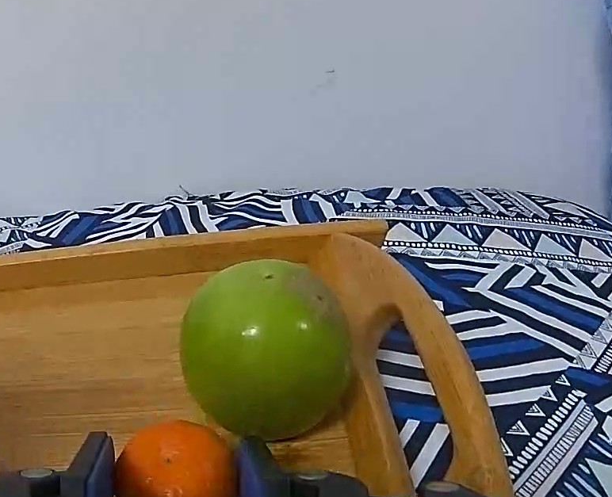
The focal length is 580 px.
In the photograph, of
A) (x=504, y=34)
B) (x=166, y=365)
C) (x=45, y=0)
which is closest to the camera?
(x=166, y=365)

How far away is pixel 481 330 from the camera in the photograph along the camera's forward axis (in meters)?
0.265

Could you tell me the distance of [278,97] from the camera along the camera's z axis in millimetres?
441

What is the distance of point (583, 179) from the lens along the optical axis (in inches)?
19.78

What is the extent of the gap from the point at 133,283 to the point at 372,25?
271mm

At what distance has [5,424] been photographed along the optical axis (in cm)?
19.2

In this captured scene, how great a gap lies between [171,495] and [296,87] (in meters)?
0.365

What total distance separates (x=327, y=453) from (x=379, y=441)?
0.060 feet

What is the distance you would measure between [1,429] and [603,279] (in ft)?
1.052

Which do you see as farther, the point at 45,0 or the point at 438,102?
the point at 438,102

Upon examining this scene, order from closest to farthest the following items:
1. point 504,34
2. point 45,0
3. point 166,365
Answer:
point 166,365, point 45,0, point 504,34

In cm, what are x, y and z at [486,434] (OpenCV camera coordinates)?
(5.1, 4.8, 15.0)

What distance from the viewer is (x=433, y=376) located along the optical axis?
178 millimetres

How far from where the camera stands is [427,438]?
0.669ft

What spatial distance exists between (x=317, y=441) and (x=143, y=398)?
0.220 ft

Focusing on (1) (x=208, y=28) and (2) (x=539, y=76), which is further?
(2) (x=539, y=76)

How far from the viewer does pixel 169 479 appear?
0.400ft

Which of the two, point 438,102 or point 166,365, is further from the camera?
point 438,102

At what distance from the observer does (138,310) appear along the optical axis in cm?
25.9

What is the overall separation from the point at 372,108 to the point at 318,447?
32.0 cm

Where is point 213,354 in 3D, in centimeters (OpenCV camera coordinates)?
(-2.8, 3.2, 17.6)

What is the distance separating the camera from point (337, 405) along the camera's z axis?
204 millimetres

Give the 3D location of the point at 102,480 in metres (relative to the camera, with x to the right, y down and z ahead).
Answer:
(-0.039, 0.046, 0.106)
